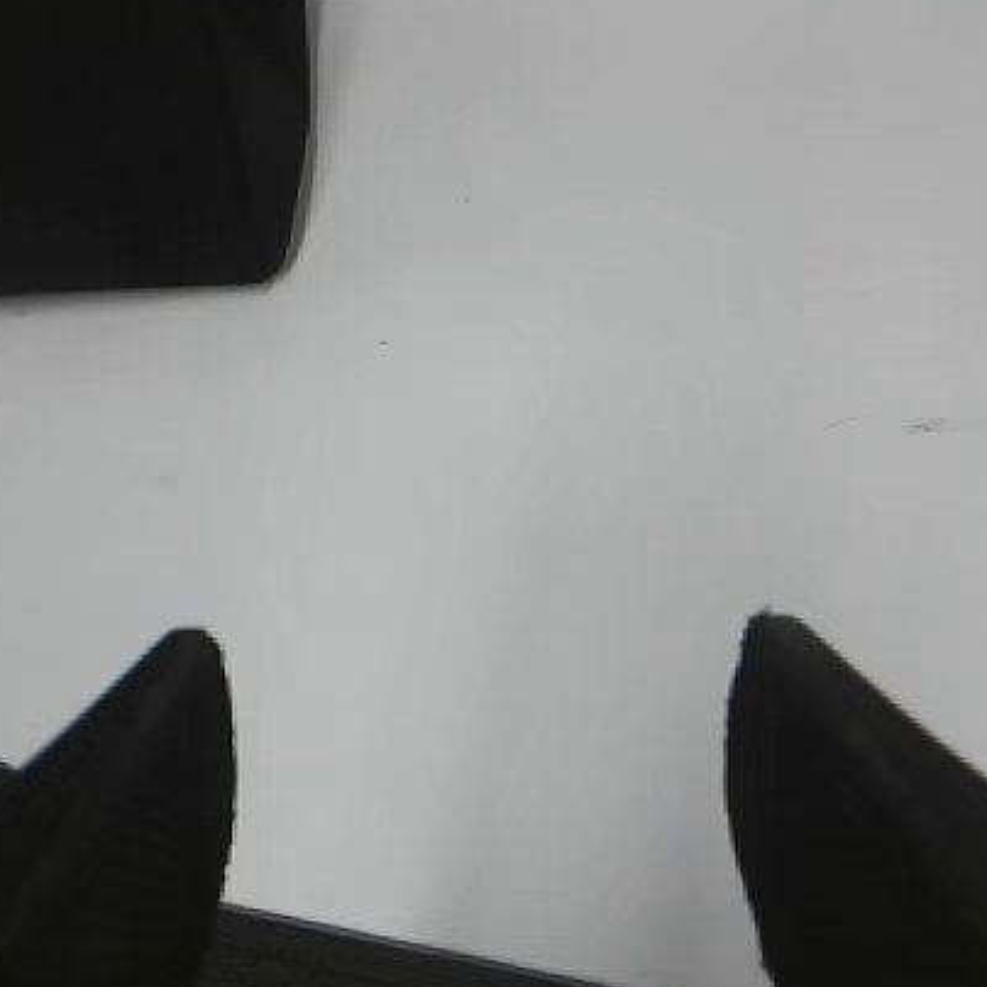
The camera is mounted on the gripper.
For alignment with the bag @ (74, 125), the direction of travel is left.
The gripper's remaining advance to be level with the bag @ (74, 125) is 27.5 centimetres.
